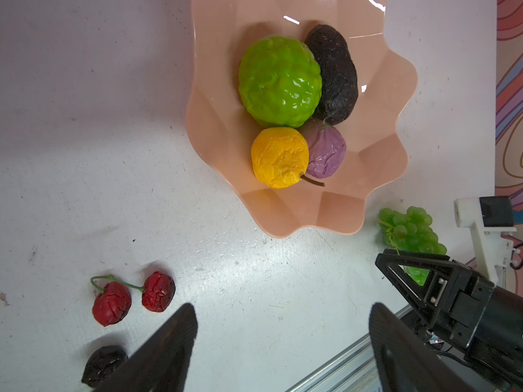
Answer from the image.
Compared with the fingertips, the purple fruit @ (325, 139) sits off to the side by 1.8 inches to the right.
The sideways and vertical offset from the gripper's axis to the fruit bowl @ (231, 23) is 1.5 inches to the left and 4.9 inches up.
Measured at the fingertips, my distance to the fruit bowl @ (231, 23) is 8.3 inches.
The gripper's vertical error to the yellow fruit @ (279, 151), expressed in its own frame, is 1.3 inches up.
